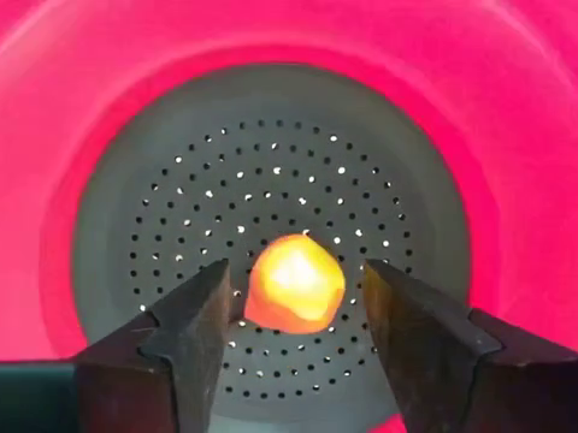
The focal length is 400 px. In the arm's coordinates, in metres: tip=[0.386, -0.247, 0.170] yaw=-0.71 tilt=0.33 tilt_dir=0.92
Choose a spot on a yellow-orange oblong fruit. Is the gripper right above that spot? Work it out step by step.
Yellow-orange oblong fruit: pixel (298, 277)
Spot straight below the gripper: (303, 273)
Offset right in the image ≈ -0.002 m
Offset up in the image ≈ -0.001 m
Image right, in the arm's axes = (cos(yaw), sin(yaw)) = (cos(-0.71), sin(-0.71)) = (0.758, -0.652)
Image up, in the arm's axes = (-sin(yaw), cos(yaw)) = (0.652, 0.758)
Move = offset right · image right + offset up · image up = -0.002 · (0.758, -0.652) + (-0.001) · (0.652, 0.758) = (-0.002, 0.001) m
Goal = tip + move = (0.386, -0.247) + (-0.002, 0.001) = (0.384, -0.246) m
Distance to move = √((-0.002)² + 0.001²) = 0.002 m
Lined up (within 0.02 m)? 0.002 < 0.02, so yes
